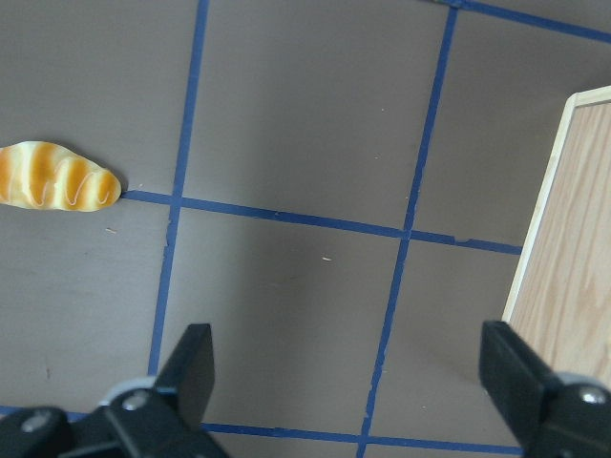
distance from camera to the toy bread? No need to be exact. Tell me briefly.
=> From the viewpoint of this photo, the toy bread is 39cm away.
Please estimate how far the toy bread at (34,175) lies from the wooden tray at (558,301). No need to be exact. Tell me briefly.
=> Between the toy bread at (34,175) and the wooden tray at (558,301), the distance is 49cm.
